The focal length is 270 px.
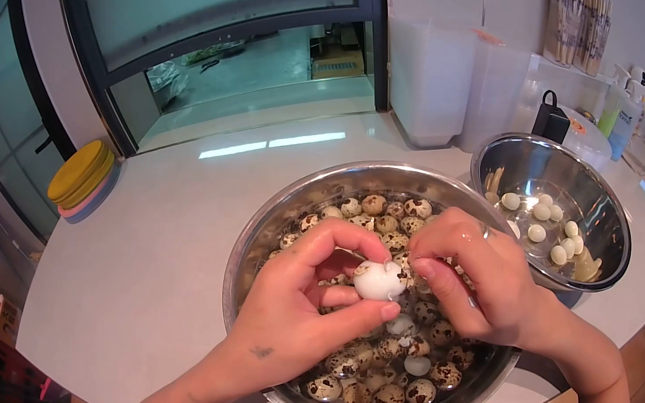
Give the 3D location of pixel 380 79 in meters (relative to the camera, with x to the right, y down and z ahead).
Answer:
(0.124, -0.263, 0.534)

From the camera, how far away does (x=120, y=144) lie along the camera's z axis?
1.944 ft

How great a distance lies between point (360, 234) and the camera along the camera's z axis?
0.14 meters

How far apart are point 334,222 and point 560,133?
1.560 feet

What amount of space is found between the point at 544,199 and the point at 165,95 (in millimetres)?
1144

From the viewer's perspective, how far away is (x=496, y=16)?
38.6 cm

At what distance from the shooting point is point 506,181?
330 millimetres

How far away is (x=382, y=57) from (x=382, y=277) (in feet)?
1.64

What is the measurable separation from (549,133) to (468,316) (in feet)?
1.40

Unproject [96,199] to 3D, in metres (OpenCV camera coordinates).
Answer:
(-0.550, -0.008, 0.488)

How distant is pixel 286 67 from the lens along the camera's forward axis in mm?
990

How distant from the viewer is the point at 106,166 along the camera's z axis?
511 mm

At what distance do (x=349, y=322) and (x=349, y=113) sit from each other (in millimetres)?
544

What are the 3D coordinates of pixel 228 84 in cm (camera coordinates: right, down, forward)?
(-37.4, -46.2, 95.4)

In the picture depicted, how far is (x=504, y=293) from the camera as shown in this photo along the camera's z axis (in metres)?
0.11

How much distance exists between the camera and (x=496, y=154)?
1.018ft

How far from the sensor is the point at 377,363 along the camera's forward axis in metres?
0.22
